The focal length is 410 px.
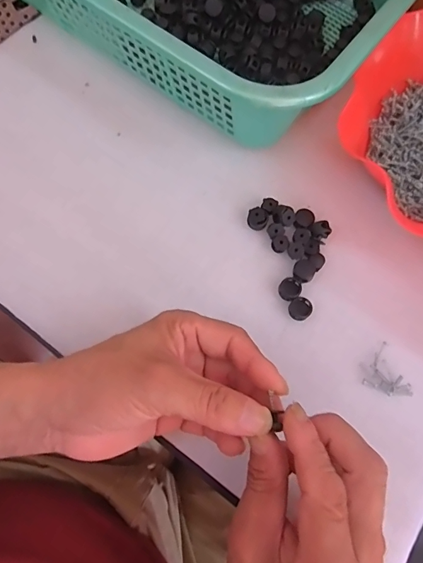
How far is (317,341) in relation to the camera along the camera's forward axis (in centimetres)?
31.3

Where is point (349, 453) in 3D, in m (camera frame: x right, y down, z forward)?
(0.070, 0.086, 0.208)

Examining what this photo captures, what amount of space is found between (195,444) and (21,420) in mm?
119

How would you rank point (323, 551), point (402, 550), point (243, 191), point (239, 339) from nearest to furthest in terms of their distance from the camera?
point (323, 551) → point (239, 339) → point (402, 550) → point (243, 191)

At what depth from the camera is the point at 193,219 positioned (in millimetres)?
343

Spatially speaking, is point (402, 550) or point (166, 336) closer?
point (166, 336)

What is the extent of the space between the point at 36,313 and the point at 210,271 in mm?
137

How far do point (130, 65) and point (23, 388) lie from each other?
0.935ft

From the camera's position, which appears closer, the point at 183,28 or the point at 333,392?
the point at 333,392

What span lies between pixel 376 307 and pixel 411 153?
13.6cm

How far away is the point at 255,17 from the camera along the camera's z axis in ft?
1.259

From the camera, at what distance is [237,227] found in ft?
1.109

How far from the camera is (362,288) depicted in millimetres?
328

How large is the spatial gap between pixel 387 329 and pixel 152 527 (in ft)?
0.892

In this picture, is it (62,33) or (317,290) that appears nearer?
(317,290)

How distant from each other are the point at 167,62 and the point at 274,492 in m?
0.304

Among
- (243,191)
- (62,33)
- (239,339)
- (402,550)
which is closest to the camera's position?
(239,339)

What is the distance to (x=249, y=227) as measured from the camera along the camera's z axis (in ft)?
1.105

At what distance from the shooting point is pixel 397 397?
302mm

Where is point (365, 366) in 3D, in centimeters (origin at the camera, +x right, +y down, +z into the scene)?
(11.6, 6.4, 30.7)

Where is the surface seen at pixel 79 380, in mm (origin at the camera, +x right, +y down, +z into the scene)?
(-69, 51, 222)

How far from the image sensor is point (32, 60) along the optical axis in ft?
1.246

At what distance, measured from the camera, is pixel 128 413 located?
0.214m
